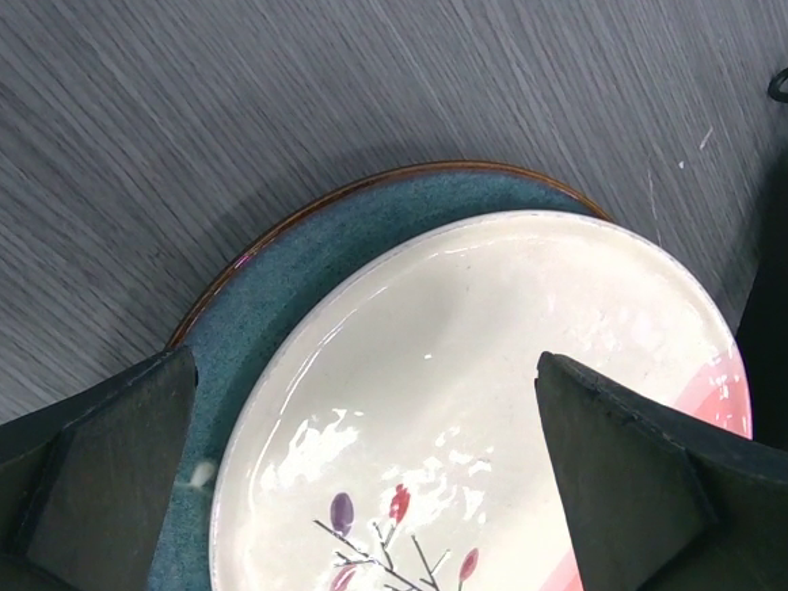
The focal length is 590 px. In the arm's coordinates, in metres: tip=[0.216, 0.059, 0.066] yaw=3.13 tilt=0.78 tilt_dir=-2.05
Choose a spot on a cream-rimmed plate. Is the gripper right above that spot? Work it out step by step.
Cream-rimmed plate: at (388, 506)
Where the gripper would land: (324, 335)
Error right in the picture ≈ 0.022 m
Error up in the picture ≈ -0.061 m
Picture right, in the arm's axes = (cos(yaw), sin(yaw)) = (cos(3.13), sin(3.13)) = (-1.000, 0.012)
Picture up, in the arm's axes = (-sin(yaw), cos(yaw)) = (-0.012, -1.000)
Move = error right * picture right + error up * picture up = 0.022 * (-1.000, 0.012) + (-0.061) * (-0.012, -1.000) = (-0.021, 0.061) m
Goal = tip + move = (0.216, 0.059) + (-0.021, 0.061) = (0.195, 0.120) m
Distance to move = sqrt((-0.021)^2 + 0.061^2) = 0.065 m
Lined up (within 0.02 m)? 0.065 >= 0.02, so no
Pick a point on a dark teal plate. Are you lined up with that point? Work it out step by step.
Dark teal plate: at (400, 204)
Where the gripper would land: (324, 335)
Error right in the picture ≈ 0.026 m
Error up in the picture ≈ 0.038 m
Picture right, in the arm's axes = (cos(yaw), sin(yaw)) = (cos(3.13), sin(3.13)) = (-1.000, 0.012)
Picture up, in the arm's axes = (-sin(yaw), cos(yaw)) = (-0.012, -1.000)
Move = error right * picture right + error up * picture up = 0.026 * (-1.000, 0.012) + 0.038 * (-0.012, -1.000) = (-0.026, -0.038) m
Goal = tip + move = (0.216, 0.059) + (-0.026, -0.038) = (0.190, 0.021) m
Distance to move = sqrt((-0.026)^2 + (-0.038)^2) = 0.046 m
Lined up (within 0.02 m)? 0.046 >= 0.02, so no
